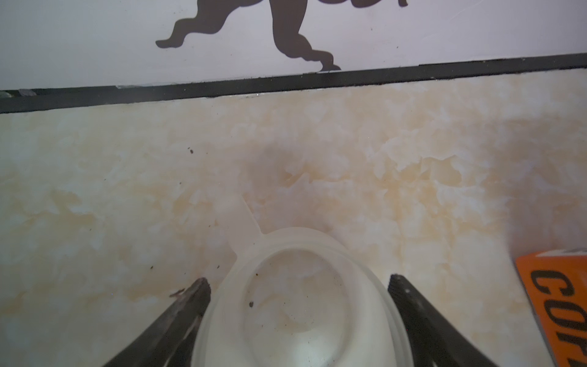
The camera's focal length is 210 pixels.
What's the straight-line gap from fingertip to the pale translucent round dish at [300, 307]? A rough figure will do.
~7 cm
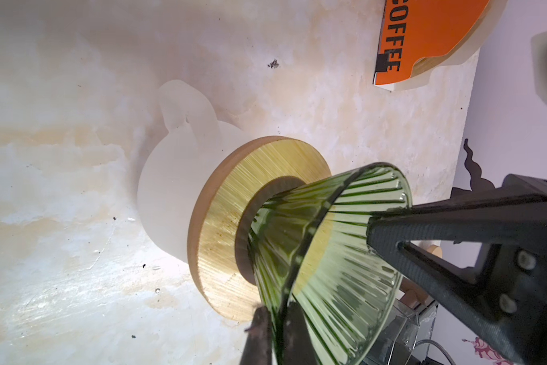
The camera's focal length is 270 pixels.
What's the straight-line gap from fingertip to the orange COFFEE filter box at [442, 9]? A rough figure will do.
~34 cm
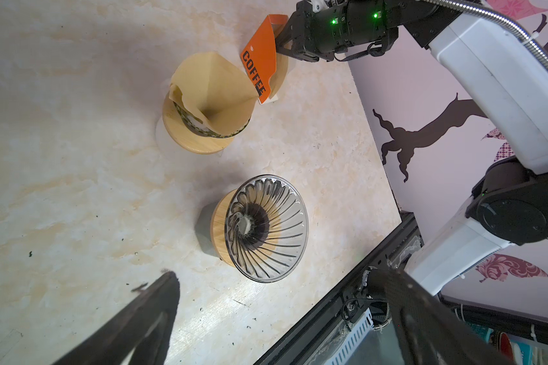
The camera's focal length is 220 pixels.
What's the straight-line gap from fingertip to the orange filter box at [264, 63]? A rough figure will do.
~41 cm
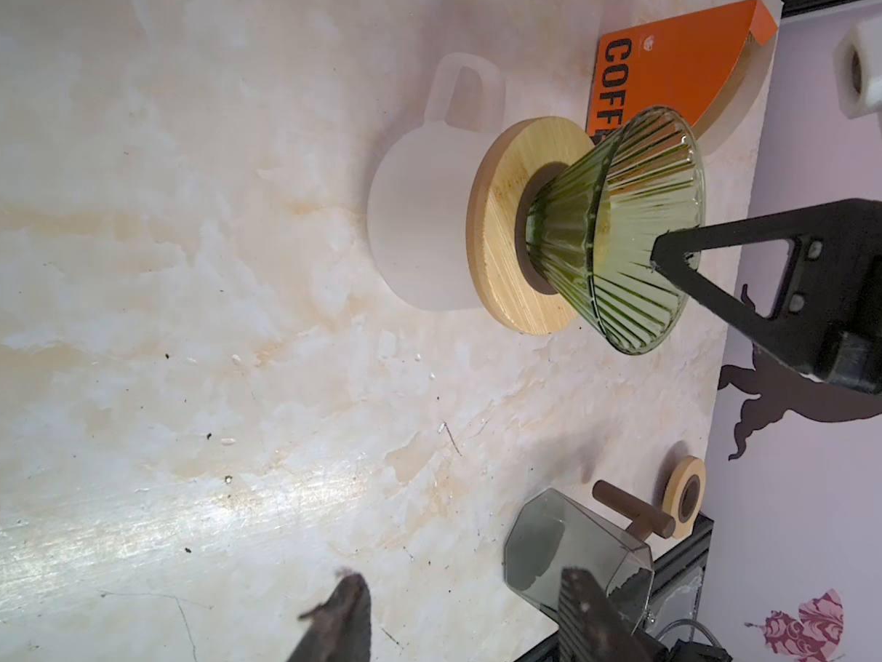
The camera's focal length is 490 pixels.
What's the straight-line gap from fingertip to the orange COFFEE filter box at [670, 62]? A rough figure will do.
~38 cm
